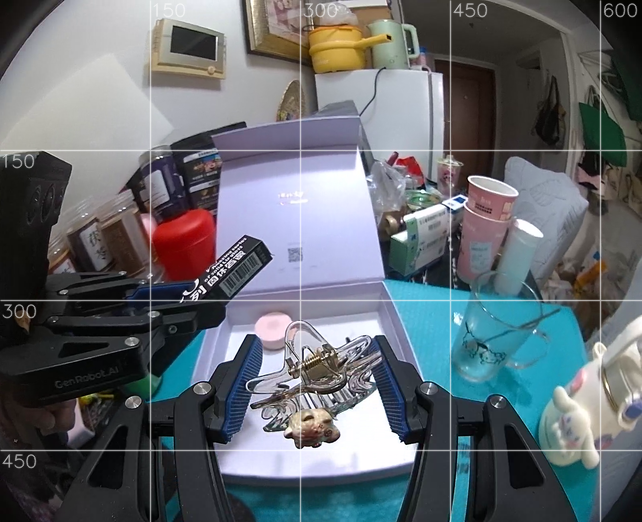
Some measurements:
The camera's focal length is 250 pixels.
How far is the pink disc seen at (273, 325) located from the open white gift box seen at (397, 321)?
6.0 in.
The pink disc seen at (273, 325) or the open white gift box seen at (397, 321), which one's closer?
The open white gift box.
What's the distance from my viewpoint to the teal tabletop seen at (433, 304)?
13.1 in.
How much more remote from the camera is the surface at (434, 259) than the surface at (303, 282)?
4.4 in.
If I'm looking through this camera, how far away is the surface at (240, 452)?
7.7 in.
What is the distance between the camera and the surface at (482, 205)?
11.4 in.
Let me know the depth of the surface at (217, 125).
21.0 in.
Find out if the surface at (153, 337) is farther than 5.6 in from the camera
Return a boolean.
False
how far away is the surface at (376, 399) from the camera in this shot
9.3 in.
